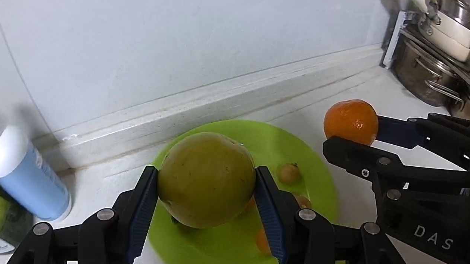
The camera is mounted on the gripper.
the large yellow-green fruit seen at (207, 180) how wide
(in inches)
1.8
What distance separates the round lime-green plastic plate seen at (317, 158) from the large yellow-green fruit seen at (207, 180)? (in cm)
21.5
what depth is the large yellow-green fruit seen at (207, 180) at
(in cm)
9.5
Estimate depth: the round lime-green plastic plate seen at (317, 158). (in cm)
25.7
